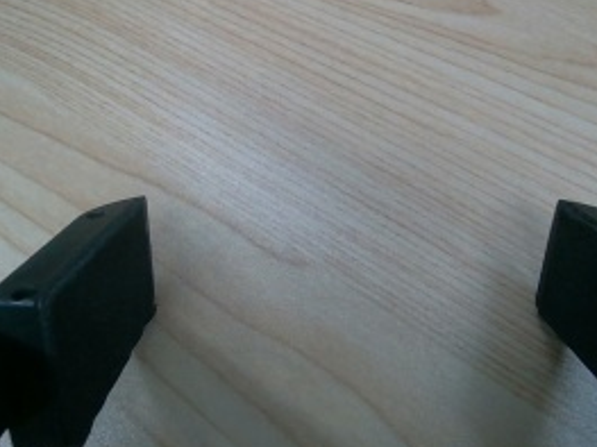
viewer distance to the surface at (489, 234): 108 mm
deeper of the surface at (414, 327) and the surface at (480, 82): The surface at (480, 82)
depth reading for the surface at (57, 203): 111 mm
